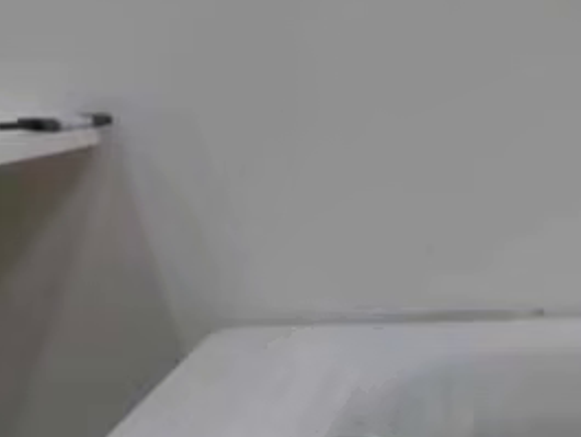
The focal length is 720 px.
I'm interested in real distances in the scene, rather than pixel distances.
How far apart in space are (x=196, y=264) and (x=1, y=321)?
0.785 feet

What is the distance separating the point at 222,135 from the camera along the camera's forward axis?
2.379ft

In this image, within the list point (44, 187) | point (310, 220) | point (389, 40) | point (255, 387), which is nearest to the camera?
point (255, 387)

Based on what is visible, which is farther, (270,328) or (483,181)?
(270,328)

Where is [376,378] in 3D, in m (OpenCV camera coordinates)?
(0.071, 0.132, 0.586)

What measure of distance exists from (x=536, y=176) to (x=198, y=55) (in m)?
0.335

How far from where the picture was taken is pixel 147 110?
740mm

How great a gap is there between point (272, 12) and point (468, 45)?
0.591 feet

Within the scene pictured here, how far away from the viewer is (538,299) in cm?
67.4

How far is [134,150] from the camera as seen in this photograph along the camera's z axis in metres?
0.753

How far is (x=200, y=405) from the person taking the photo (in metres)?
0.585

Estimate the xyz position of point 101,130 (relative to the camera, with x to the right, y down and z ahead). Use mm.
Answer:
(-180, -84, 757)

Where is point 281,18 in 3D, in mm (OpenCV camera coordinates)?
(-5, -180, 685)

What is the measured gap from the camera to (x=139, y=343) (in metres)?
0.800

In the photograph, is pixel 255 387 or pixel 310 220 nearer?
pixel 255 387

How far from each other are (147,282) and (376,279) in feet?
0.789

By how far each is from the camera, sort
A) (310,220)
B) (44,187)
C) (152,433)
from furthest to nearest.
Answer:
(44,187) → (310,220) → (152,433)

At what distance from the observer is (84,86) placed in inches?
29.59

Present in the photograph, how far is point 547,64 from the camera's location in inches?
24.70

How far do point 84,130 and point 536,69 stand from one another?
42.2 centimetres

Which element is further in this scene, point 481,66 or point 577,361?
point 481,66

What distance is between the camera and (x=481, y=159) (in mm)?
661

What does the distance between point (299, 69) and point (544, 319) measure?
33.1 cm
